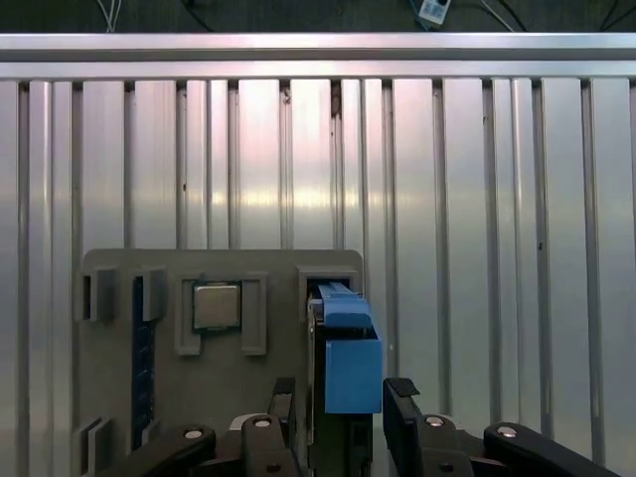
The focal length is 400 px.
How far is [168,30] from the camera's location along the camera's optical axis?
45.35 inches

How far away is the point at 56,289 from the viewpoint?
29.7cm

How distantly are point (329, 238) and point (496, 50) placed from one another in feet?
0.658

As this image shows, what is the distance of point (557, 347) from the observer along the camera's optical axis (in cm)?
30.5

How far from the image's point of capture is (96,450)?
0.266m

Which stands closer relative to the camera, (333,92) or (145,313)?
(145,313)

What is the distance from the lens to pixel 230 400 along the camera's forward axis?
0.289 metres

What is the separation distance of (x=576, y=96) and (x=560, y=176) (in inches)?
2.58

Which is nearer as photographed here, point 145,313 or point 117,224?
point 145,313

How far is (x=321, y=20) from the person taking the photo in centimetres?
116.0

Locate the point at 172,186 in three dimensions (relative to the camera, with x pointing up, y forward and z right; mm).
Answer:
(44, 302, -110)

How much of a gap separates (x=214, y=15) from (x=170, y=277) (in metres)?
1.128

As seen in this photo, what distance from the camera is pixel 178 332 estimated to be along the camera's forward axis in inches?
11.04

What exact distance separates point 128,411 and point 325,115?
0.254 metres

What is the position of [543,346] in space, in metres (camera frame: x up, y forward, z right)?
(-0.081, 0.308, 0.179)

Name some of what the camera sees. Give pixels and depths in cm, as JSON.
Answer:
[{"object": "ribbed aluminium table", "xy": [477, 200], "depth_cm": 30.8}, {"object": "blue strip", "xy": [141, 347], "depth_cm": 27.2}, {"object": "grey fixture tray", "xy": [110, 268], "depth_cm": 28.4}, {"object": "disk", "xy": [349, 347], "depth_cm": 14.1}, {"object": "square chip", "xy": [216, 305], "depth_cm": 28.2}]

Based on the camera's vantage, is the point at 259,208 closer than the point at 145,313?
No

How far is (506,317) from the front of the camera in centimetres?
30.5
